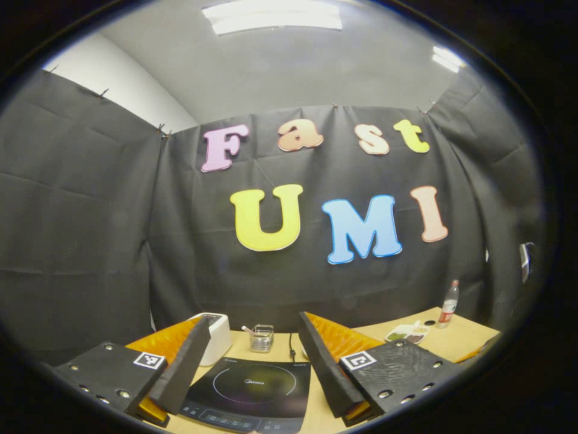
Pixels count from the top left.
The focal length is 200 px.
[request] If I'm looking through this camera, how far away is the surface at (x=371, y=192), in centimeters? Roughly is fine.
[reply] 90 cm
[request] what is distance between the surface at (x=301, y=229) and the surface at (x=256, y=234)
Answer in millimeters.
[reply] 207 mm
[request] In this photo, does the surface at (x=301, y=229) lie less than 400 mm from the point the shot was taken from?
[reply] no
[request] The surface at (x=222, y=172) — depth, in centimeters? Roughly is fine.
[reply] 97 cm
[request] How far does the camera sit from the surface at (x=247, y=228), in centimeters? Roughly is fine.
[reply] 88 cm
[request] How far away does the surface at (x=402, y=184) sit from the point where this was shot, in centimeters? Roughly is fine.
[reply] 91 cm
